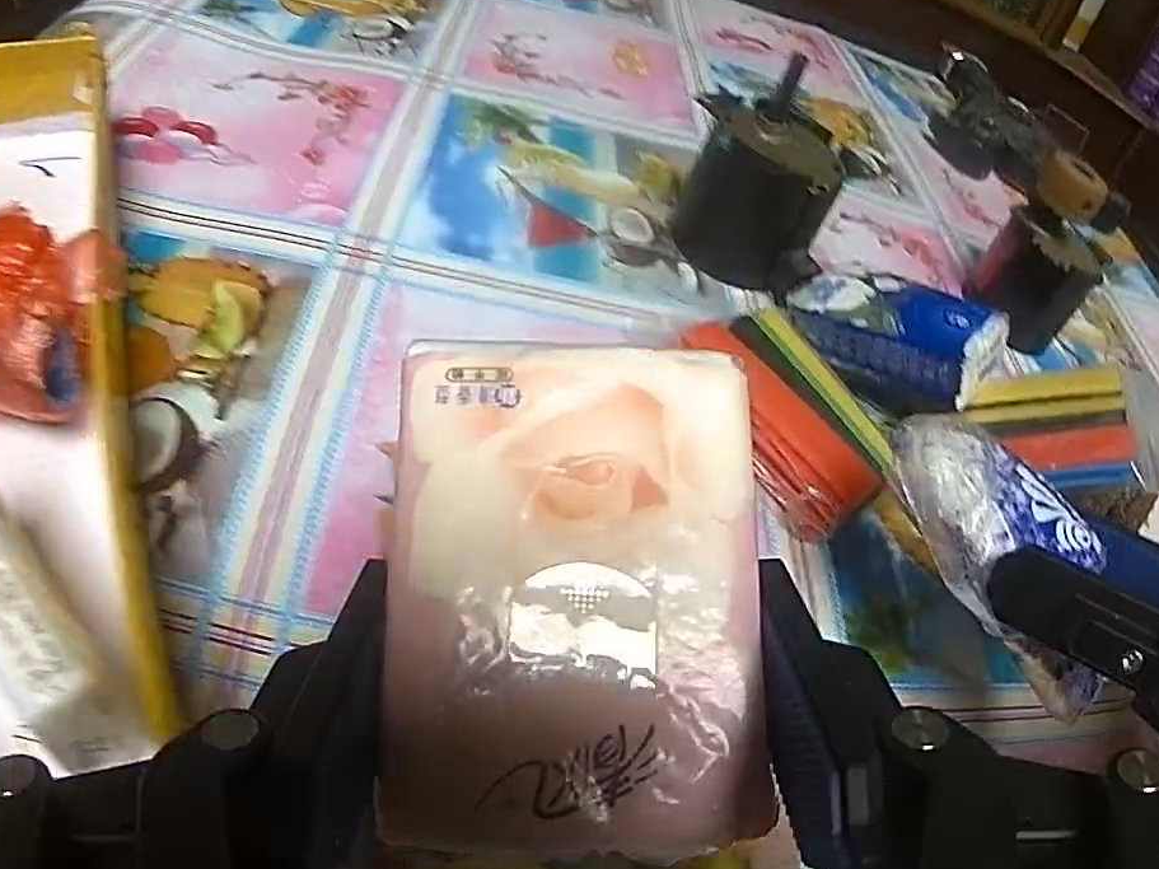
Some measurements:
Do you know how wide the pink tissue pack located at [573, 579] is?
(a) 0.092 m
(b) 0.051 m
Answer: (b) 0.051 m
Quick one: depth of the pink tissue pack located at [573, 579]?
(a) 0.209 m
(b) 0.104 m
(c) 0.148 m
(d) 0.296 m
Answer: (b) 0.104 m
